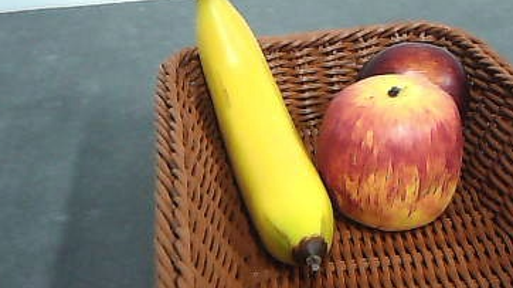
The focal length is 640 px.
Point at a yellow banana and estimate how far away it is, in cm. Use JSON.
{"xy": [282, 189], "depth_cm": 28.5}
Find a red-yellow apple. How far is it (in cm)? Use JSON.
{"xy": [389, 148], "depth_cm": 28.7}
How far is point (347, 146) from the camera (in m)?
0.297
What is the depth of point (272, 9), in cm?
64.9
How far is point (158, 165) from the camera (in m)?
0.291
